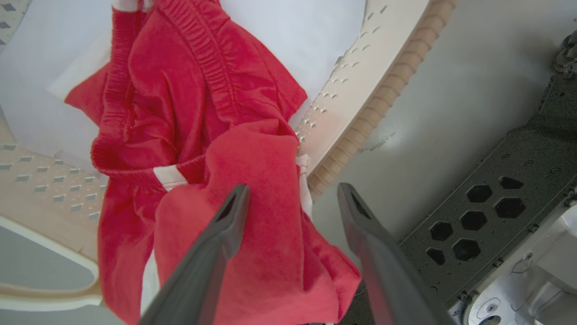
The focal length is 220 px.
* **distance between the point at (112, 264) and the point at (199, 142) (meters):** 0.098
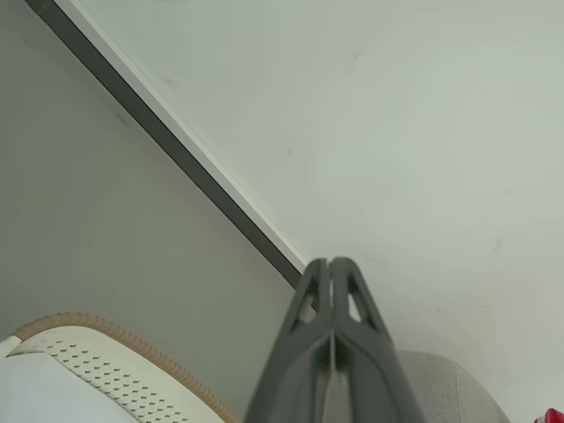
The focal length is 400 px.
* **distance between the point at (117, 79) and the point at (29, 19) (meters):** 0.144
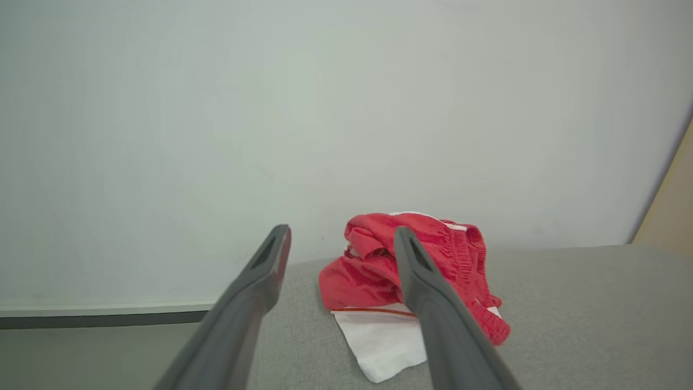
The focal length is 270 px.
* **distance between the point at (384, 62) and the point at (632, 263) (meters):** 0.653
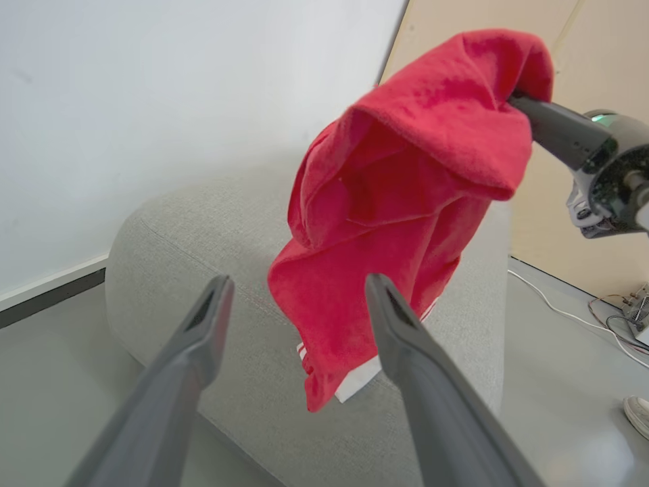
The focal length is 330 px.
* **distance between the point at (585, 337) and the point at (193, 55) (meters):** 1.491
